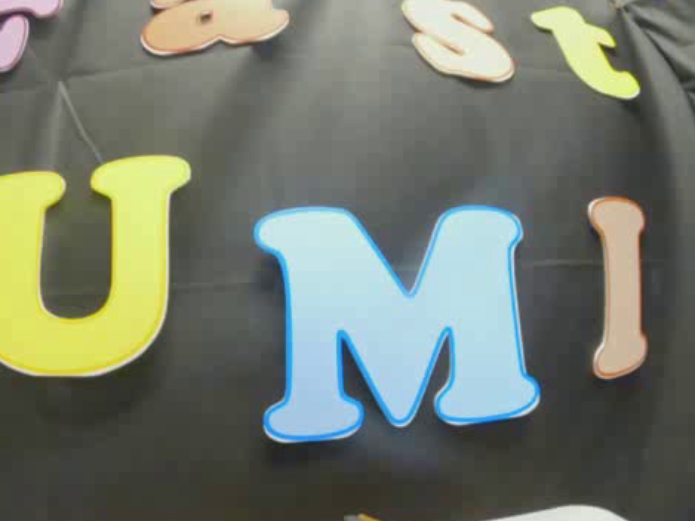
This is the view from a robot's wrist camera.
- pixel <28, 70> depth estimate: 0.619 m
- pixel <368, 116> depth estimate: 0.745 m
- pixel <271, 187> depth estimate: 0.677 m
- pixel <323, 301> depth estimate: 0.629 m
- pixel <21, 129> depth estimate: 0.598 m
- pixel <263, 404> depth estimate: 0.605 m
